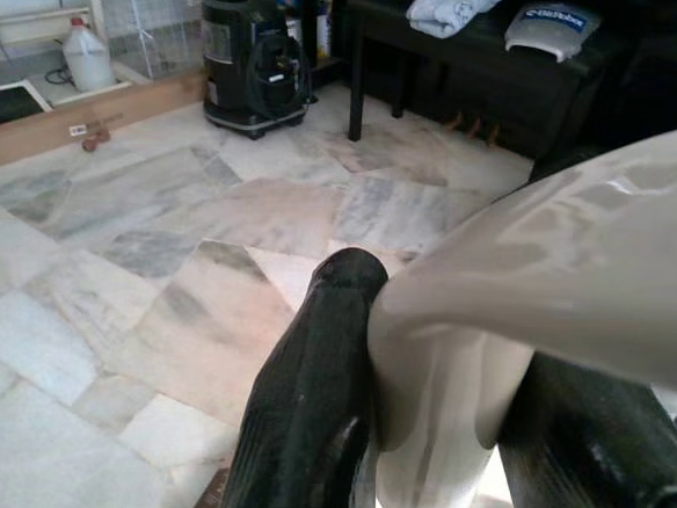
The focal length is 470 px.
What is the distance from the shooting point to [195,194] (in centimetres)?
136.3

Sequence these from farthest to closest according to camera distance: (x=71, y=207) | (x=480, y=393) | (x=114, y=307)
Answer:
(x=71, y=207), (x=114, y=307), (x=480, y=393)

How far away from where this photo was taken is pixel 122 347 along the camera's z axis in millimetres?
967

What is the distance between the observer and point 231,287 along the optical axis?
1102 millimetres

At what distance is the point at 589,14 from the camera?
1.112m

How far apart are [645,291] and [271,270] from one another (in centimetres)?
110.2

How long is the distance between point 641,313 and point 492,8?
1.380 metres

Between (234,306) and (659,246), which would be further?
(234,306)

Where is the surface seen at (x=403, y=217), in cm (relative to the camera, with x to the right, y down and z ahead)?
(18.8, -10.7, 133.4)

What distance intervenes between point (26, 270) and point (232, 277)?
48.3cm

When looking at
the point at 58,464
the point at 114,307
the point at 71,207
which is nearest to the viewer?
the point at 58,464

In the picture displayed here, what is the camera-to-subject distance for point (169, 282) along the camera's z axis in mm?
1102

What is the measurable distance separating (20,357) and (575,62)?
1339mm

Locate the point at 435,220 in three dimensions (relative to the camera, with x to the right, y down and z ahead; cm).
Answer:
(27.7, -9.6, 132.9)

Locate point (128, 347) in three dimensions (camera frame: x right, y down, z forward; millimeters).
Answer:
(-434, 192, 968)

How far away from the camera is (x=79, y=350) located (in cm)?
95.7

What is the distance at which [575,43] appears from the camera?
104.3 centimetres

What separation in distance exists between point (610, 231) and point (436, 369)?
35mm

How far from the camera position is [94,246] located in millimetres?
1185

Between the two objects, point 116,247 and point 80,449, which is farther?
point 116,247

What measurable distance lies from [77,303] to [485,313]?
1146 millimetres

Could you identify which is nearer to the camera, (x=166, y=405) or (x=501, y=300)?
(x=501, y=300)

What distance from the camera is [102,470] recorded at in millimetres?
798
